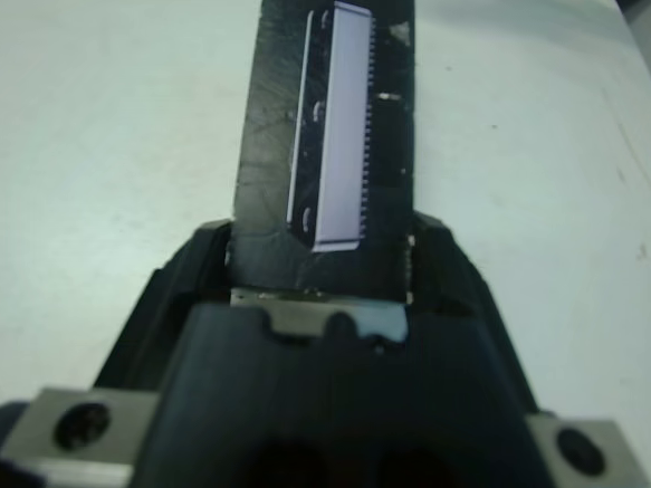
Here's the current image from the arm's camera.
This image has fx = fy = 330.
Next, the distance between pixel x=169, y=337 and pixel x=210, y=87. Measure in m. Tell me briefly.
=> 0.153 m or so.
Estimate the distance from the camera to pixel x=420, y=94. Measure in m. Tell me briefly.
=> Roughly 0.193 m.
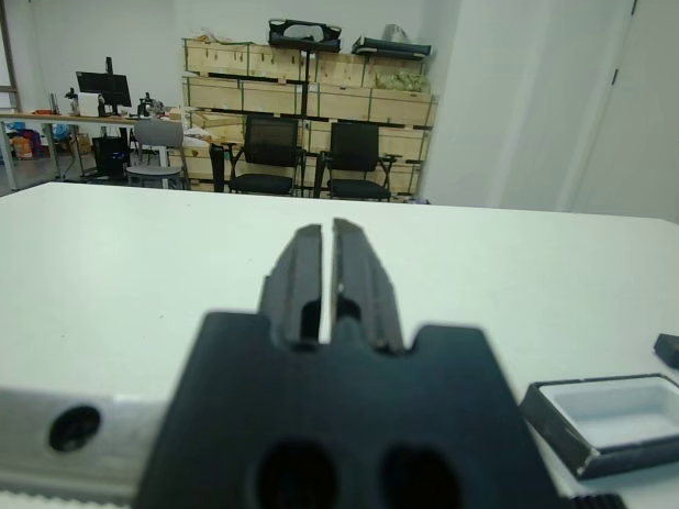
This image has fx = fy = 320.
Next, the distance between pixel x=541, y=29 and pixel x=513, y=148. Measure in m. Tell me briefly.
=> 0.911 m or so.
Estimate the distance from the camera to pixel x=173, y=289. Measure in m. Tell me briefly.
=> Roughly 0.314 m.
